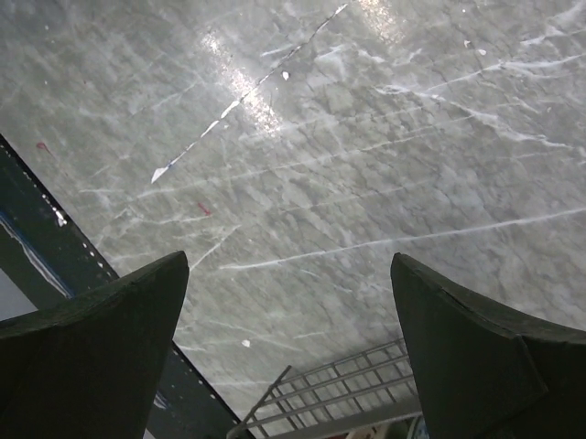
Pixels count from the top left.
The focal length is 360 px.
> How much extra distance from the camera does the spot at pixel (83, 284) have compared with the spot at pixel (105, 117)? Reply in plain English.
The range offset of the spot at pixel (83, 284) beyond the spot at pixel (105, 117) is 0.068 m.
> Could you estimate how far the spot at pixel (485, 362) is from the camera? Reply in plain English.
The depth at the spot at pixel (485, 362) is 0.073 m.
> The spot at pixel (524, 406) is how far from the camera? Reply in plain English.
From the lens, the spot at pixel (524, 406) is about 0.063 m away.
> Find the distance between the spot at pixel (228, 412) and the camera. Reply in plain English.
The distance from the camera to the spot at pixel (228, 412) is 0.383 m.
